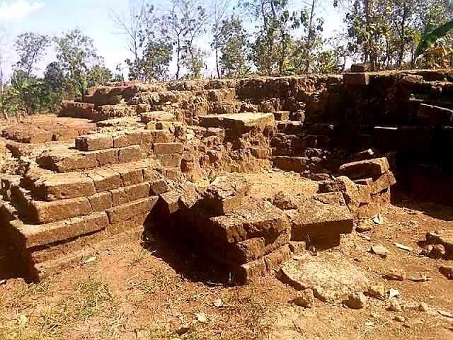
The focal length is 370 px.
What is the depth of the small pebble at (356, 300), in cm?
359.1
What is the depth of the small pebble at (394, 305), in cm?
356.4
